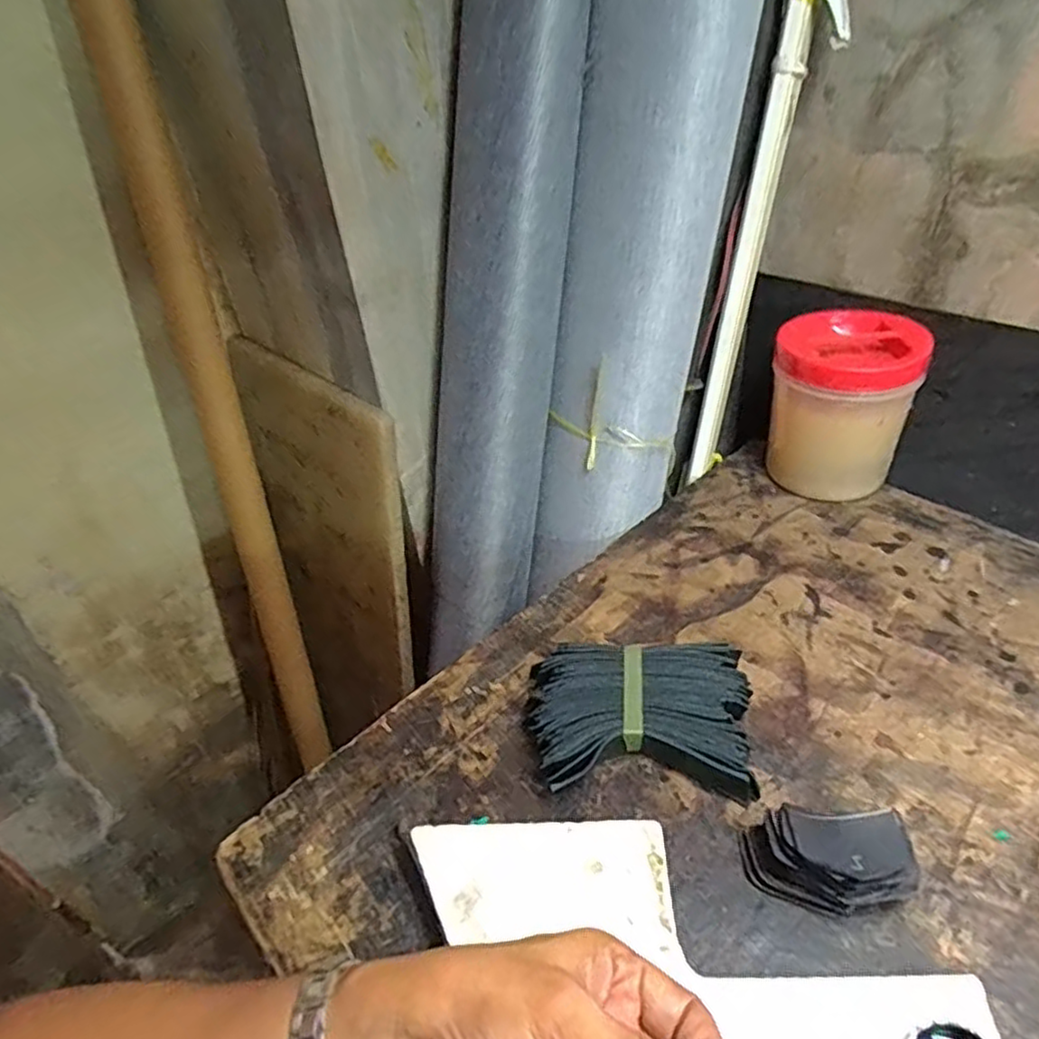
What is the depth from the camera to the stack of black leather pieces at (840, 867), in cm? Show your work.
Edge pixels: (740, 856), (918, 865)
True size parallel to the image plane: about 9.7 cm
Size in the image = sqrt((918 - 740)^2 + (865 - 856)^2) = 178 px
Focal length: about 680 px
Distance = focal length * true size / size in the image = 680 * 9.7 / 178 = 37.1 cm
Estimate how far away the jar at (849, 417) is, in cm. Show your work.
Edge pixels: (849, 308), (849, 502)
True size parallel to the image plane: about 18.0 cm
Size in the image = 502 - 308 = 194 px
Distance = focal length * true size / size in the image = 680 * 18.0 / 194 = 63.1 cm
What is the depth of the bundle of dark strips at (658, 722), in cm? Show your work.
Edge pixels: (525, 709), (748, 709)
True size parallel to the image plane: about 15.0 cm
Size in the image = 748 - 525 = 223 px
Distance = focal length * true size / size in the image = 680 * 15.0 / 223 = 45.7 cm
